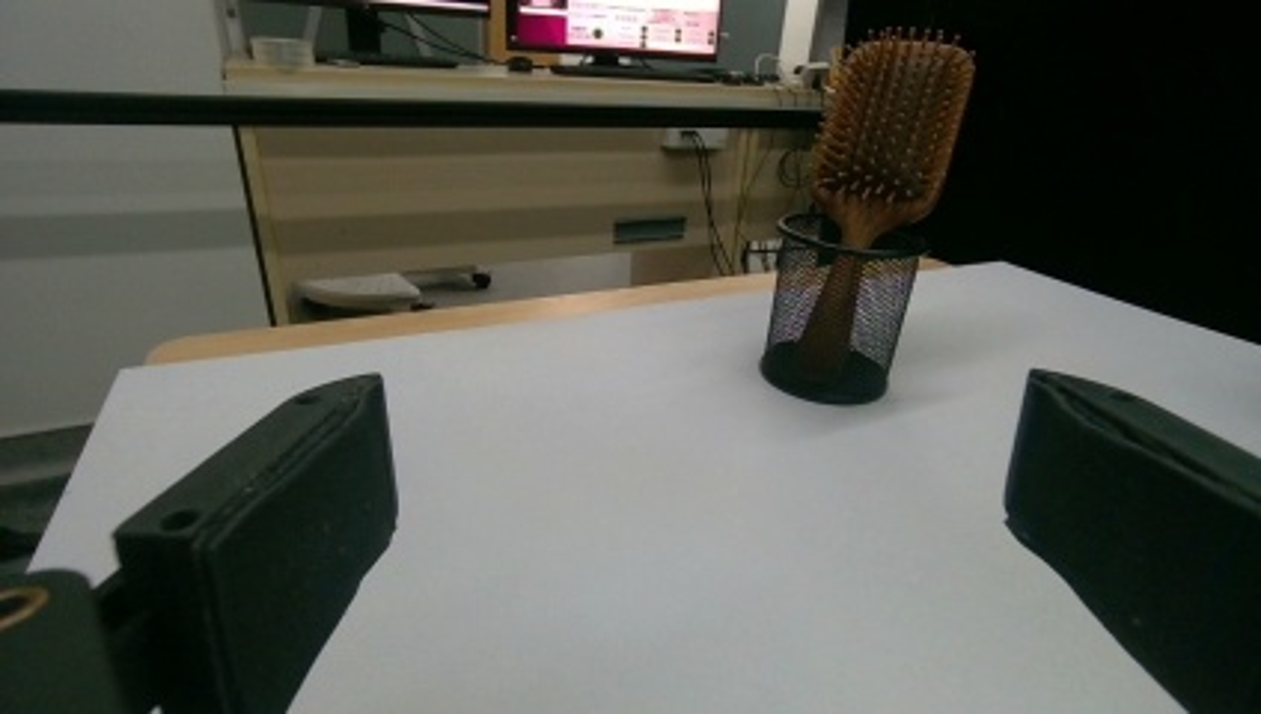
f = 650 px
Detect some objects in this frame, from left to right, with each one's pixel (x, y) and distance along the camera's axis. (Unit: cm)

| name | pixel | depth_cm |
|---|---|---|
| wooden desk | [325, 200] | 132.4 |
| wooden desk | [614, 510] | 29.4 |
| black mesh pen holder | [840, 310] | 37.4 |
| brown wooden hairbrush | [884, 144] | 39.5 |

